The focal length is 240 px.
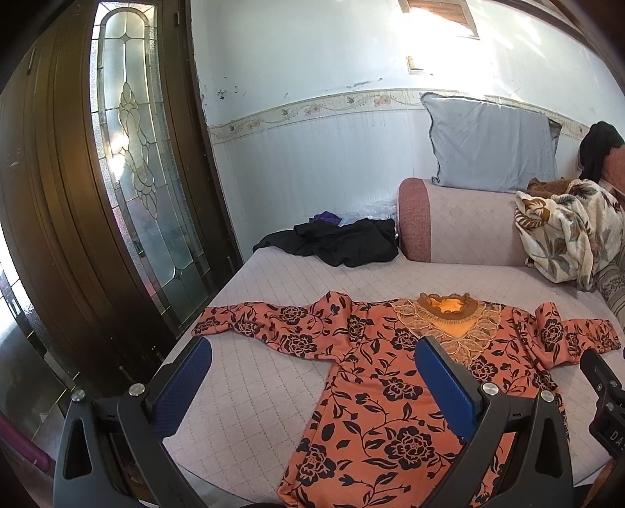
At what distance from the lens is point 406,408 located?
30.4 cm

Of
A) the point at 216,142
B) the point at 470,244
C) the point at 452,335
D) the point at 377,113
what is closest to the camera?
the point at 452,335

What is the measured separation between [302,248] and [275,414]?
568mm

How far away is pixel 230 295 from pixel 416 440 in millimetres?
611

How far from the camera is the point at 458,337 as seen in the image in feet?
1.363

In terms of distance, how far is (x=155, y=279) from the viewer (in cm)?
80.1

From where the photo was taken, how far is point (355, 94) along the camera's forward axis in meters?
0.776

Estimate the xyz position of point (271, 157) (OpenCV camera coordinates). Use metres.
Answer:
(-0.188, -0.520, 1.041)

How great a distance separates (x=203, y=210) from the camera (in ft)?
3.380

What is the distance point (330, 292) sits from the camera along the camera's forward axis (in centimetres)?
52.6

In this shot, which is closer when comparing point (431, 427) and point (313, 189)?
point (431, 427)

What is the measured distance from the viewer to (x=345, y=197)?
1032mm

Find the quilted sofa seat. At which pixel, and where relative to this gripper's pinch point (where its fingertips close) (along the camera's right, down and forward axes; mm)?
(250,391), offset (-114, 199, 268)

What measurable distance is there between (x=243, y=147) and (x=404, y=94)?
78.1 cm

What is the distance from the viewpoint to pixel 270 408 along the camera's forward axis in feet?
1.193

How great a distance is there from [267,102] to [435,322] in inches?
42.70

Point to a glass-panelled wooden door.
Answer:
(137,156)

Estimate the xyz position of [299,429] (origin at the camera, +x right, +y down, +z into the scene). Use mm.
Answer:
(-19, 261, 323)
